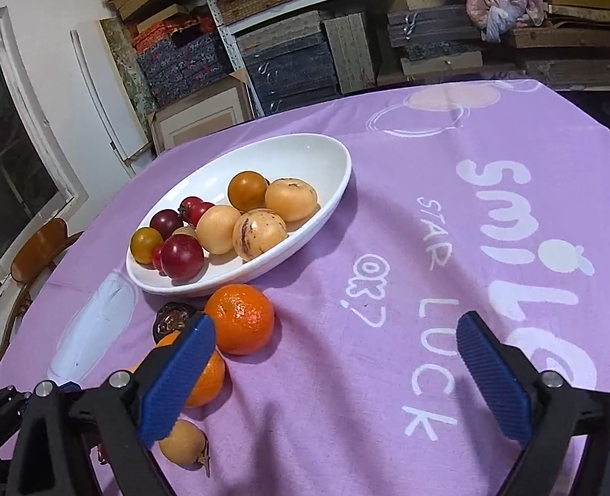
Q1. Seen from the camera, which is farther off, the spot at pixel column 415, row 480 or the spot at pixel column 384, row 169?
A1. spot at pixel column 384, row 169

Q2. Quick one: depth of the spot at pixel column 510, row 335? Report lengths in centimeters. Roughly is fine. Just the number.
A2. 13

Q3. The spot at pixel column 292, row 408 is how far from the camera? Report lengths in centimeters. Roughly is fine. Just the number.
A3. 16

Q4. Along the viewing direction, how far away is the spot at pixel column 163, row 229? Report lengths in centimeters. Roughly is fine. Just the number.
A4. 31

